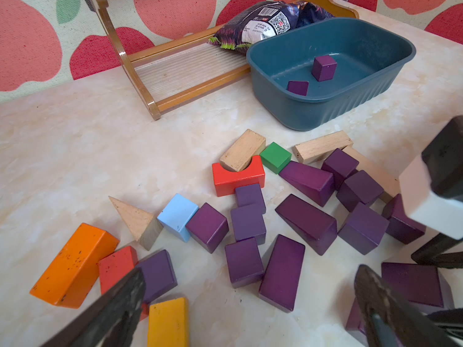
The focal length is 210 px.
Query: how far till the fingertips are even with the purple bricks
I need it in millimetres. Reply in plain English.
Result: The forward distance from the fingertips along the gripper's axis to the purple bricks is 96 millimeters.
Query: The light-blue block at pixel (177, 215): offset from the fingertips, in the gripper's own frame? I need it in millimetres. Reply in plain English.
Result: The TCP reaches the light-blue block at pixel (177, 215) after a tool-frame translation of 68 millimeters to the left, 52 millimeters down and 96 millimeters forward.
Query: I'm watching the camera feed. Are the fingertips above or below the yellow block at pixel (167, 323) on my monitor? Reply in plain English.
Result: In the picture, the fingertips are above the yellow block at pixel (167, 323).
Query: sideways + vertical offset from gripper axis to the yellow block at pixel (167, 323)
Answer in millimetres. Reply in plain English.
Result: To center the yellow block at pixel (167, 323) on the tool axis, the gripper moves 63 millimeters to the left and 96 millimeters down.
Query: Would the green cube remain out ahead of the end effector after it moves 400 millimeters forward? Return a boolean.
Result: False
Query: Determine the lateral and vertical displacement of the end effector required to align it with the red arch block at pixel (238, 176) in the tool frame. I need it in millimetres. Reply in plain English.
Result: The alignment correction needed for the red arch block at pixel (238, 176) in the gripper frame is 9 millimeters to the left and 34 millimeters down.
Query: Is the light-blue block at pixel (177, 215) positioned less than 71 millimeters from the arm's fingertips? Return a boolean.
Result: False
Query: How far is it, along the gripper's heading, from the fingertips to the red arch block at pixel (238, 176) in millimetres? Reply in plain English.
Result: Depth-wise, along the approach, the red arch block at pixel (238, 176) lies in front of the fingers by 135 millimeters.
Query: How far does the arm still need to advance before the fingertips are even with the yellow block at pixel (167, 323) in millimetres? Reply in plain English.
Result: For the fingertips to be even with the yellow block at pixel (167, 323), the arm must advance 29 millimeters.
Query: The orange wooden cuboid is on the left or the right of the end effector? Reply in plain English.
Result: With the gripper as reference, the orange wooden cuboid sits to the left.
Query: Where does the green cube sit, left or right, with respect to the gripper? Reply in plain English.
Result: Relative to my fingers, the green cube is on my right.
